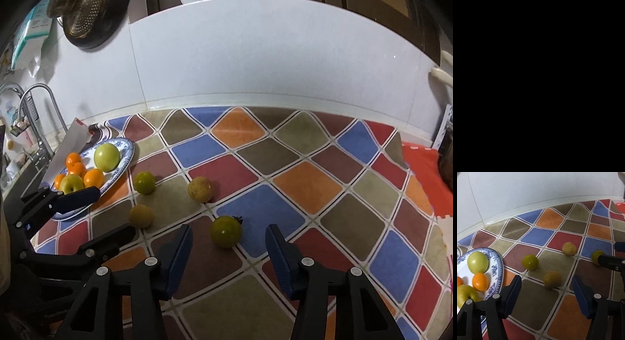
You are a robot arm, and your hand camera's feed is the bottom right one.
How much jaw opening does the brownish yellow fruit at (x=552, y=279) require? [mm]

28 mm

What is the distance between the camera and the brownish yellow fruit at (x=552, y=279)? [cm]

13.9 cm

